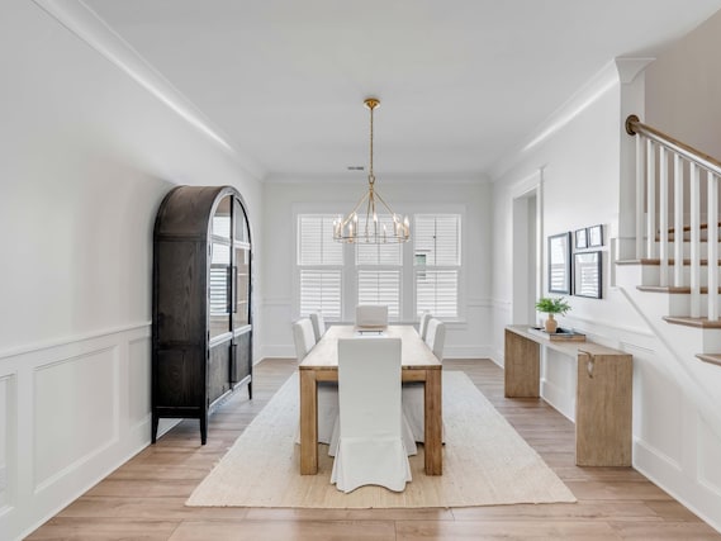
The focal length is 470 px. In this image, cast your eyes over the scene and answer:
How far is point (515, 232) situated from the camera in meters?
5.87

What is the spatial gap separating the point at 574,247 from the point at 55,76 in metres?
3.87

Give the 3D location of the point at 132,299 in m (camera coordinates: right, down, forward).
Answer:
(-1.60, 0.20, 3.37)

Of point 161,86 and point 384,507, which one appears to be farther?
point 161,86

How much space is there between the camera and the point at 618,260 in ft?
10.1

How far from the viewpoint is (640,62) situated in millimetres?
3149

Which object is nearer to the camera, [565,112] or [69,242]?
[69,242]

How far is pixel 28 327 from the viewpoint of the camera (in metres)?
2.39

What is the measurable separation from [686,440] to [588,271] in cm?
147

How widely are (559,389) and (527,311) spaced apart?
1664 mm

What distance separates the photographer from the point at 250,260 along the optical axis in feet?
16.0

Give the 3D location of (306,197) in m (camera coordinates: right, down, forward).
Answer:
(-0.81, -1.09, 7.05)

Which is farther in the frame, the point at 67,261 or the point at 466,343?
the point at 466,343

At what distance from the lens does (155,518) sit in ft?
8.27

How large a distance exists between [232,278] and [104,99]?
1.73m

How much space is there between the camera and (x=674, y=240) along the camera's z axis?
270 cm

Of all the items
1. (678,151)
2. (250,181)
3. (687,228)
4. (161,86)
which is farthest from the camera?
(250,181)

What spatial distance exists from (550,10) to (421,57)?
871 mm

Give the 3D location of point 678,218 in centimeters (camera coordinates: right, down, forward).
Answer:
(177, -29, 259)

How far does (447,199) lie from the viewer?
700 centimetres

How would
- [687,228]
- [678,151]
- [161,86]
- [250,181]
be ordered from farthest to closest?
[250,181] > [161,86] > [687,228] > [678,151]

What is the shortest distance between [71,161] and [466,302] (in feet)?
18.0

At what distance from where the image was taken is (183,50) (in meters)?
3.09
